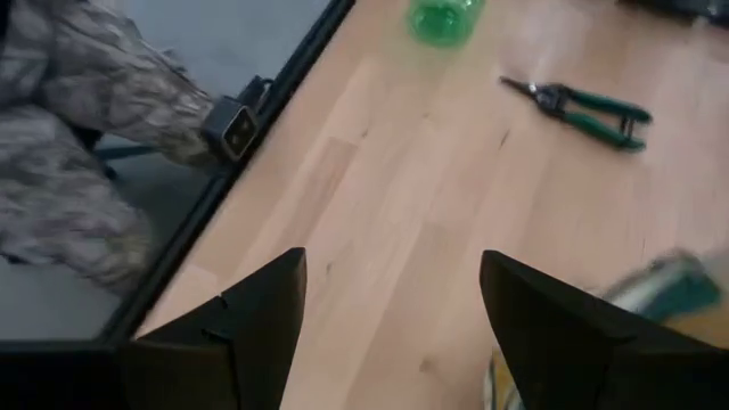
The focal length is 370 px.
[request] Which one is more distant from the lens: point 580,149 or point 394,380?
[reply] Point 580,149
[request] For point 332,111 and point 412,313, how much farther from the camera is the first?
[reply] 0.074 m
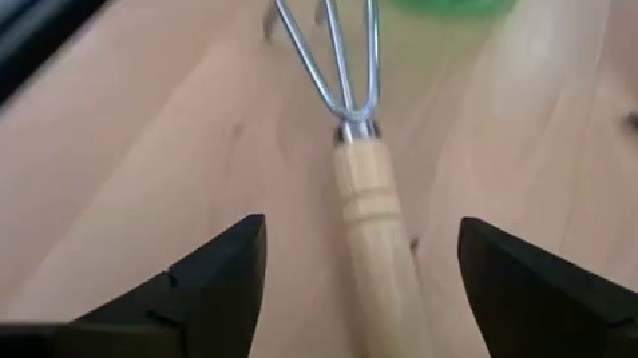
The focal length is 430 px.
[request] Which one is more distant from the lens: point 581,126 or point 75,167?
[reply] Point 581,126
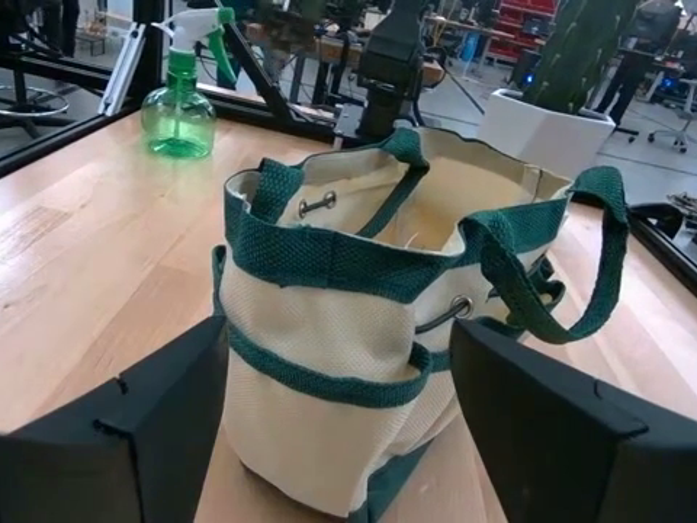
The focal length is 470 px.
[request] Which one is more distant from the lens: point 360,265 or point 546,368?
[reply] Point 360,265
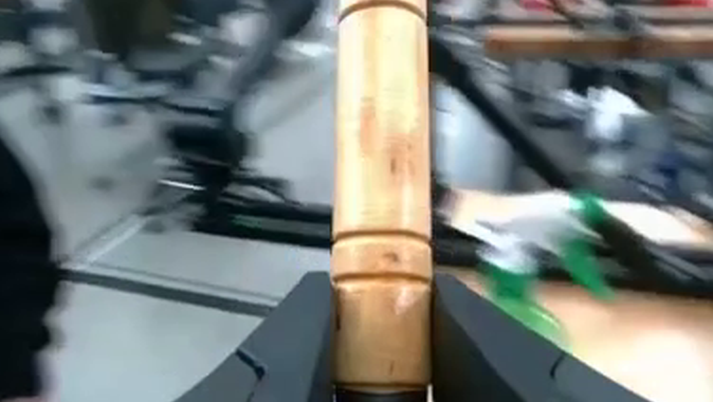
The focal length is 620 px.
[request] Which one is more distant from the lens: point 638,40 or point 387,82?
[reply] Point 638,40
